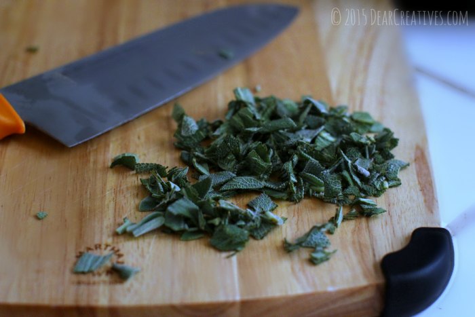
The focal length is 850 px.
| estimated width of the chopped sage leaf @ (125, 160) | 0.3 inches. |
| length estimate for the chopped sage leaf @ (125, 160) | 0.6 inches. |
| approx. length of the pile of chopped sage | 6.0 inches. |
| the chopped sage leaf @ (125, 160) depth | 17.5 inches. |
